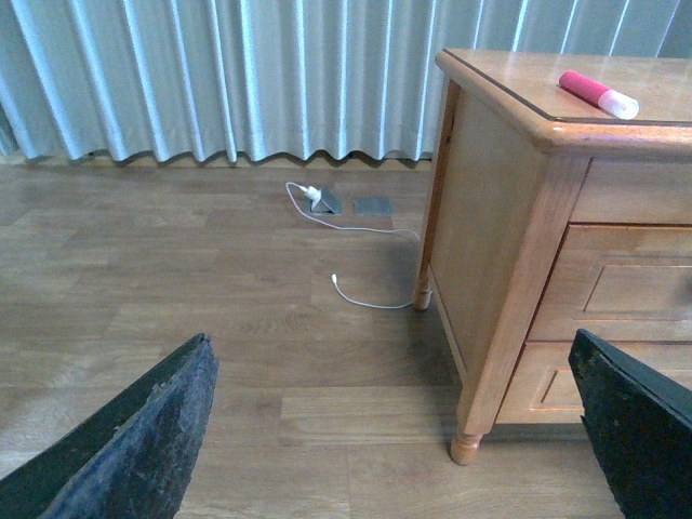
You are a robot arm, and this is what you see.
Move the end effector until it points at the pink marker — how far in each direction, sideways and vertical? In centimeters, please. Right by 21.2 centimeters, up by 1.2 centimeters.
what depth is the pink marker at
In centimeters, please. Around 36.8 centimeters.
